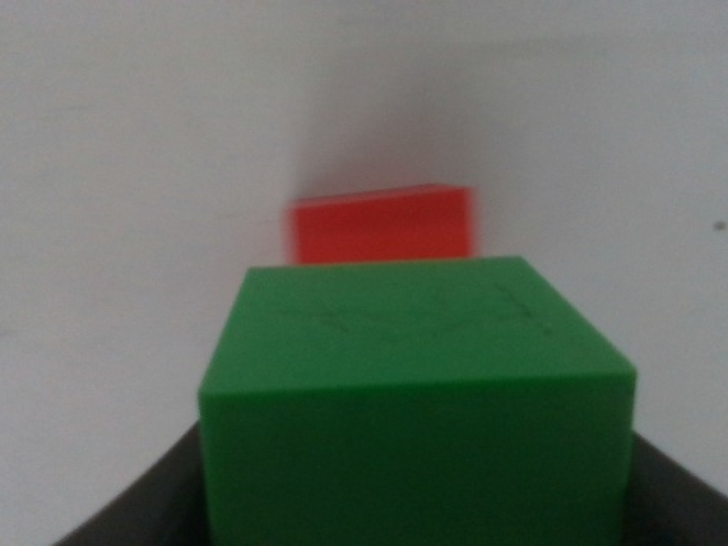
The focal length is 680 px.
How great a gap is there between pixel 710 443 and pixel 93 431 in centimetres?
21.8

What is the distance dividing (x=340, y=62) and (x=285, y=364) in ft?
0.493

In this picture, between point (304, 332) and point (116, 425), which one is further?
point (116, 425)

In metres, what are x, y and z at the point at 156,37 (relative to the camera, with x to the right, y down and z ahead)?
(-0.064, -0.073, 0.217)

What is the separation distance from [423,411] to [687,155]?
18.6 cm

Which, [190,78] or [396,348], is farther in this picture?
[190,78]

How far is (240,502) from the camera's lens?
89 mm

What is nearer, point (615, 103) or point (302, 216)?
point (302, 216)

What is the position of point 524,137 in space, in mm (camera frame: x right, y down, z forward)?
(53, -45, 227)

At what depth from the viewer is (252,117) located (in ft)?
0.727

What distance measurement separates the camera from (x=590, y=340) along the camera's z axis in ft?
0.340

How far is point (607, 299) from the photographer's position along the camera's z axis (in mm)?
238

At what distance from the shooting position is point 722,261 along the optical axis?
239 millimetres

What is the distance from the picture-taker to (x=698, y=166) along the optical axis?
9.17 inches

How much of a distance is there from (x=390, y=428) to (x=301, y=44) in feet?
0.533

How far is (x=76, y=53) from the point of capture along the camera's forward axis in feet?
0.709

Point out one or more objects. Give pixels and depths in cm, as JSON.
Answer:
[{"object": "small matte bright-green cube", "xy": [417, 396], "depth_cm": 8.7}]

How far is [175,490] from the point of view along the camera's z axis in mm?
87
